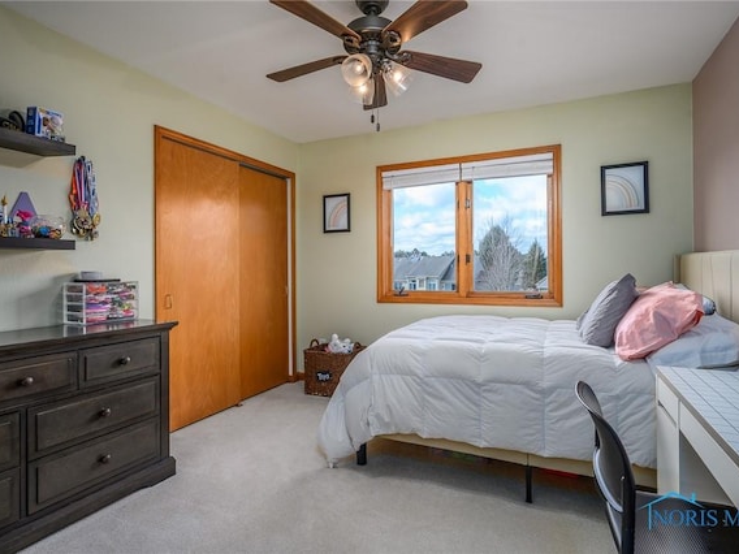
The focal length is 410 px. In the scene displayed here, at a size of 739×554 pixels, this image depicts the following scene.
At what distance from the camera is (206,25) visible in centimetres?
230

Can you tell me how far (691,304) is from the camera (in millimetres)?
1873

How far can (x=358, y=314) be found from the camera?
14.0 ft

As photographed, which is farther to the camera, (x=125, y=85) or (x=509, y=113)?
(x=509, y=113)

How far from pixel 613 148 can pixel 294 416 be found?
3.33m

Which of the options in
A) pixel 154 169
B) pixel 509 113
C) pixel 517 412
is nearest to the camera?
pixel 517 412

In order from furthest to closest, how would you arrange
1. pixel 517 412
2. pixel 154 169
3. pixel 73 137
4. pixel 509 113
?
1. pixel 509 113
2. pixel 154 169
3. pixel 73 137
4. pixel 517 412

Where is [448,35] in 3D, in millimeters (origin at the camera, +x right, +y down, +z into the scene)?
(457, -1402, 2405)

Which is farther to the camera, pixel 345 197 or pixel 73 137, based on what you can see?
pixel 345 197

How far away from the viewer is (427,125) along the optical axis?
12.9 ft

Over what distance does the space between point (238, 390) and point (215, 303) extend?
826 millimetres

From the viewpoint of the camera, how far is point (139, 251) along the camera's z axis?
112 inches

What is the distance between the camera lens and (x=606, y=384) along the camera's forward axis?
189cm

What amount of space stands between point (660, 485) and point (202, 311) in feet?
10.1

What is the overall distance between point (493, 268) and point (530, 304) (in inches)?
18.1

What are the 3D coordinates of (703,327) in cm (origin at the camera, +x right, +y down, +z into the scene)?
(154, 23, 190)

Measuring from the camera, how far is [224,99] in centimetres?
331

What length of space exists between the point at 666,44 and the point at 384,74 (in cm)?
179

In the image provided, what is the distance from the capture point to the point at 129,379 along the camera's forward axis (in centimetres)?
220

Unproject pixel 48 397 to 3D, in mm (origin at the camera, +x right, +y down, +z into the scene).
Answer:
(-1438, 540, 1854)

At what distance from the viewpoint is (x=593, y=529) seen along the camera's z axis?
1.84 metres

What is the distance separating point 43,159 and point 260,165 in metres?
1.88

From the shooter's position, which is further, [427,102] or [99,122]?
[427,102]
